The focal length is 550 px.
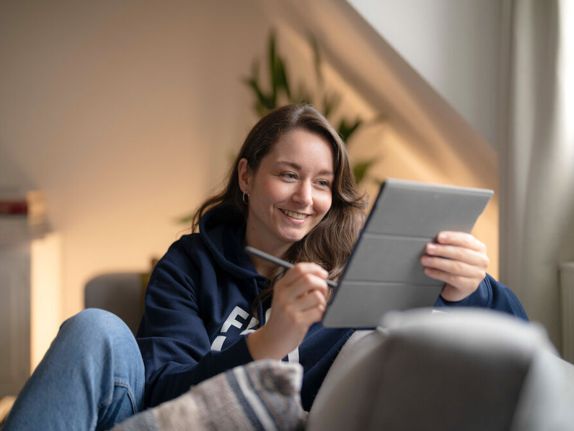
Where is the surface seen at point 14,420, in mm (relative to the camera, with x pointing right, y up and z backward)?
(-378, -284, -760)

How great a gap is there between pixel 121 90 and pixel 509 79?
6.03 ft

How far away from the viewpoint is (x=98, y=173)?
267 centimetres

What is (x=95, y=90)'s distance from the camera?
104 inches

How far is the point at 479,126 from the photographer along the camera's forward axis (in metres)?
1.61

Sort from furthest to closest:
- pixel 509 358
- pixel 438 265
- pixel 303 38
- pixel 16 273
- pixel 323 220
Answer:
1. pixel 303 38
2. pixel 16 273
3. pixel 323 220
4. pixel 438 265
5. pixel 509 358

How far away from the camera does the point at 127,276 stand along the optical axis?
88.0 inches

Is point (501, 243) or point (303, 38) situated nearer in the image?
point (501, 243)

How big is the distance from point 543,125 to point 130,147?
74.7 inches

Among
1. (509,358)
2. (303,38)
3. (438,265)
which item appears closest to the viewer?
(509,358)

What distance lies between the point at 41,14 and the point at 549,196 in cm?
239

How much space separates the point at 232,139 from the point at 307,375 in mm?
1745

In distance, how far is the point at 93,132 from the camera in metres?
2.66

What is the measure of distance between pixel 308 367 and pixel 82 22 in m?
2.18

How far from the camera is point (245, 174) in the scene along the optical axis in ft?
4.46

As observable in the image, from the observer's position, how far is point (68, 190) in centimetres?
266

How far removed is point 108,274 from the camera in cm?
224

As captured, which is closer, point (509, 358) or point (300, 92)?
point (509, 358)

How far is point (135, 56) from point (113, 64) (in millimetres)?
110

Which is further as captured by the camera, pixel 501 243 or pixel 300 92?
pixel 300 92

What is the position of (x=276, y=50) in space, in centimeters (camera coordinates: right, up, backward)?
(-5, 80, -266)

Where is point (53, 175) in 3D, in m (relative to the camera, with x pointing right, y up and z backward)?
(-1.13, 0.19, -2.65)

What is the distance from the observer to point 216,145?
106 inches
